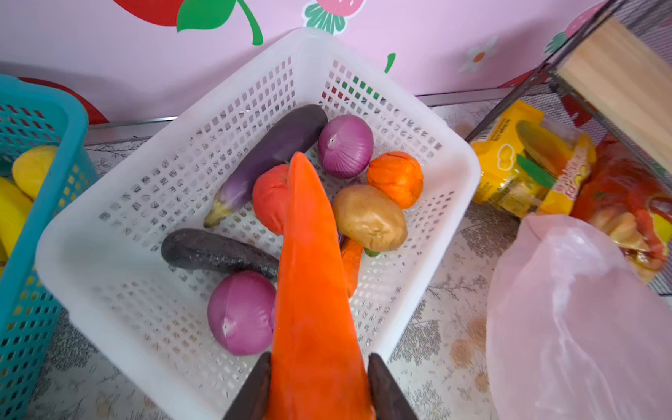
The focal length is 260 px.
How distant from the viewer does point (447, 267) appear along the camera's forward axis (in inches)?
14.25

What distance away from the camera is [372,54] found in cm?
35.6

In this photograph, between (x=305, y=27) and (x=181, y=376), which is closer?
(x=181, y=376)

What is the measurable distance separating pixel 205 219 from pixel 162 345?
0.444ft

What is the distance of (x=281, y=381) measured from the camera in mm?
78

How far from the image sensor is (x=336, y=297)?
0.321 feet

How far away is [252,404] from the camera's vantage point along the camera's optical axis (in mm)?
66

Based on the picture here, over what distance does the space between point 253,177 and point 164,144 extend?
3.75 inches

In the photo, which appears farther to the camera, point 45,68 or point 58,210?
point 45,68

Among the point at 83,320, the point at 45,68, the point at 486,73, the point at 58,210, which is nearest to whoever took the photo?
the point at 83,320

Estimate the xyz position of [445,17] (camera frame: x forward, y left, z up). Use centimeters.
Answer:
(34.1, -13.8, 22.9)

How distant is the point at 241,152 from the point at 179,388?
0.227 meters

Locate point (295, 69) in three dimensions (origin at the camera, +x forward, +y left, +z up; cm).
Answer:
(31.2, 5.1, 15.8)

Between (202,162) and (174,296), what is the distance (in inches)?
5.26

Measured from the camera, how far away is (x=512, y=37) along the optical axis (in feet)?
1.358

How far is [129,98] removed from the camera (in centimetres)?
29.4

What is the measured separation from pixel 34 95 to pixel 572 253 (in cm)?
50.4

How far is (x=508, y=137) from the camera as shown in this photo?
352 millimetres

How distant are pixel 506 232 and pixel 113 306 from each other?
48.5 centimetres

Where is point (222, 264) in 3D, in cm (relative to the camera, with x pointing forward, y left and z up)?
(25.1, 11.6, -5.2)

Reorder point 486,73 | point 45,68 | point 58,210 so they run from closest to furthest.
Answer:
1. point 58,210
2. point 45,68
3. point 486,73

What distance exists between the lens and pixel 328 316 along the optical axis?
3.59 inches

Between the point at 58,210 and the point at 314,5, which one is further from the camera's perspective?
the point at 314,5
